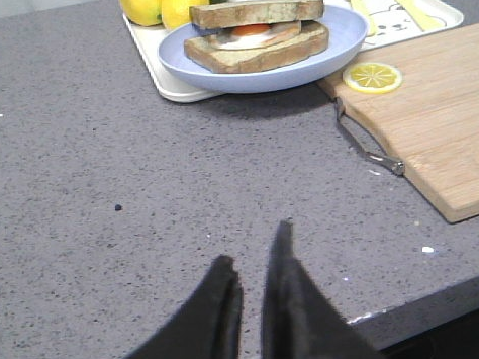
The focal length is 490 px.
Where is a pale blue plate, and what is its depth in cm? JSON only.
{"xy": [347, 26], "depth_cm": 55.3}
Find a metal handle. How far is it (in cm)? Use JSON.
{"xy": [394, 165], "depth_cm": 41.0}
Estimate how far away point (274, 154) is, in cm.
44.5
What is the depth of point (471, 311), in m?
0.373
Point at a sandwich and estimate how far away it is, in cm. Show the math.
Pixel: (273, 33)
Opposite edges: (184, 42), (327, 30)
Apparent span = √((327 - 184)² + (42 - 30)²) = 144 px
Real span ≈ 15.9 cm
Distance from the camera = focal length × real span / apparent span = 490 × 15.9 / 144 = 54.1 cm
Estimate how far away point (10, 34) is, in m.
0.678
